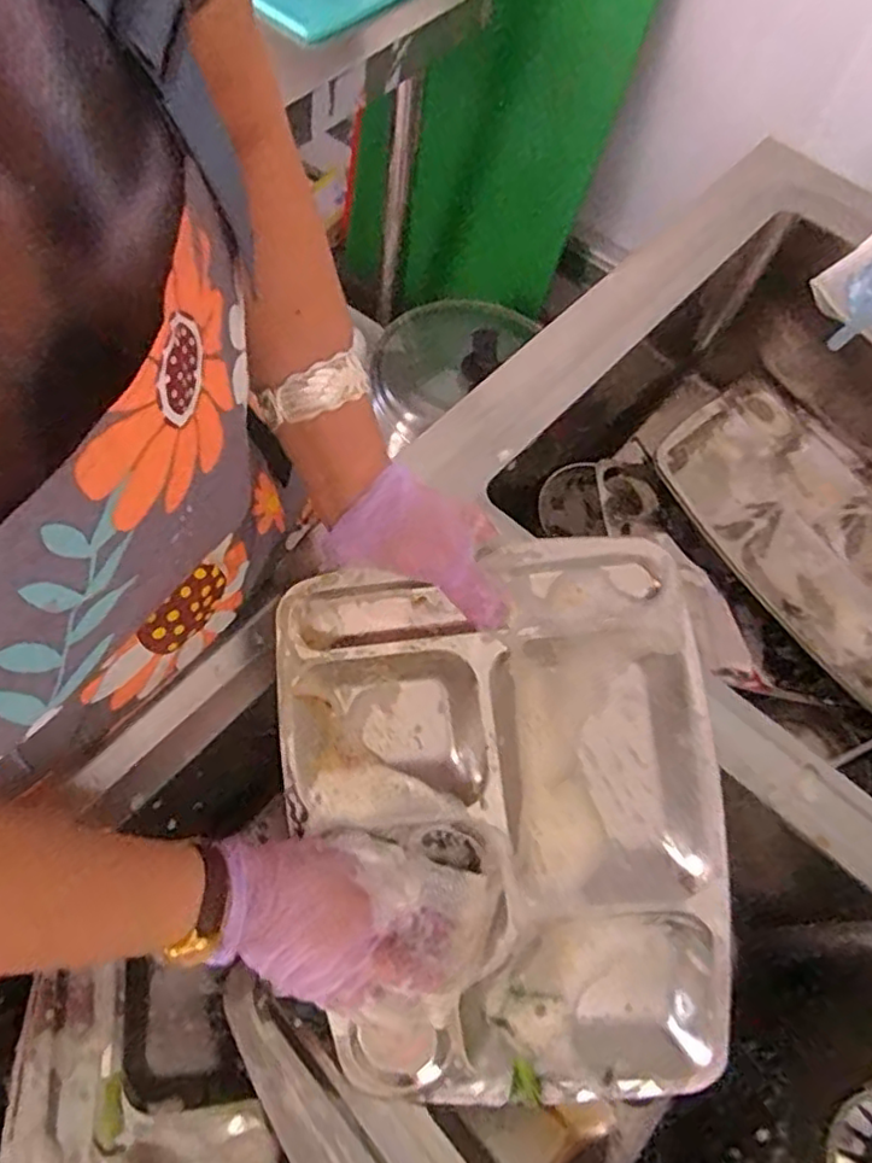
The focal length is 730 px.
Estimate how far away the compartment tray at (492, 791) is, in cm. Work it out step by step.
Edge pixels: (503, 545), (503, 1106)
Physical span ≈ 34.1 cm
Apparent span = 1106 - 545 = 561 px
Depth = focal length · physical span / apparent span = 730 · 34.1 / 561 = 44.4 cm
